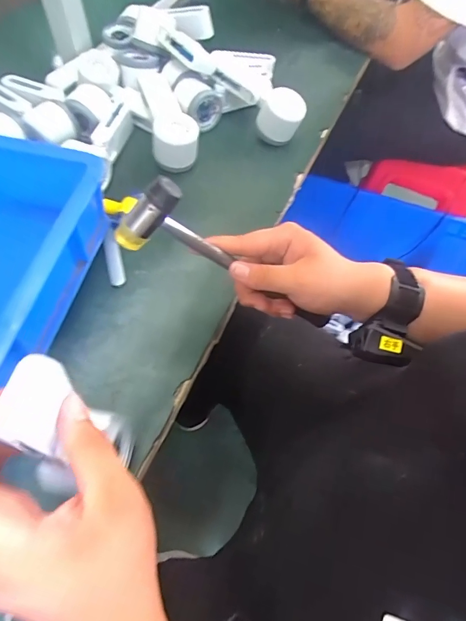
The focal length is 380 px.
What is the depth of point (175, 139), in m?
0.49
